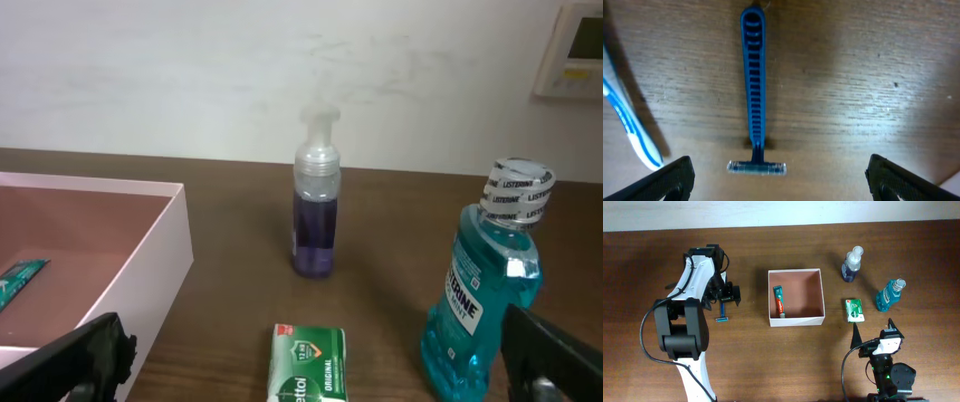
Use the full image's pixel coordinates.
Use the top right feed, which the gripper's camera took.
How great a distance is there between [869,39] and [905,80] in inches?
1.46

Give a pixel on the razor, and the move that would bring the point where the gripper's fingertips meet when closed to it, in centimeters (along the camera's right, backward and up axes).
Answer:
(755, 95), offset (-1.4, -0.6, 3.7)

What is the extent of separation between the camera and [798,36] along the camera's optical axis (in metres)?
0.09

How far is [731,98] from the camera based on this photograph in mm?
115

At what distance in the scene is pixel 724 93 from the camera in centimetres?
11.3

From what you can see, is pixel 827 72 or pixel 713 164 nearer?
pixel 827 72

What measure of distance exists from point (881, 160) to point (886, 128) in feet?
0.18

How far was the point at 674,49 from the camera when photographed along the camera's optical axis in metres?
0.10

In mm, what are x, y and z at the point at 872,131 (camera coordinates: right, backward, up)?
(67, -133, -23)

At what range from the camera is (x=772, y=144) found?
0.463ft

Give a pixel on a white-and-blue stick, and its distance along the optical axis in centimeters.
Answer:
[628, 125], 11.5 centimeters

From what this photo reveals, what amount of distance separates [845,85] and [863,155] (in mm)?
75

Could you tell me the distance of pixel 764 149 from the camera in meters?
0.14

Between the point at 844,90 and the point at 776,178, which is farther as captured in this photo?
the point at 776,178

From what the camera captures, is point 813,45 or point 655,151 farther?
point 655,151

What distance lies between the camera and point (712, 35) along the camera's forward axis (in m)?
0.09

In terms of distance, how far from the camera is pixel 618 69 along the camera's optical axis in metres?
0.10

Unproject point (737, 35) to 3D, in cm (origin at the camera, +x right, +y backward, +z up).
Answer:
(-2.3, -9.1, 3.3)

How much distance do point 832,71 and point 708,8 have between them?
0.07m
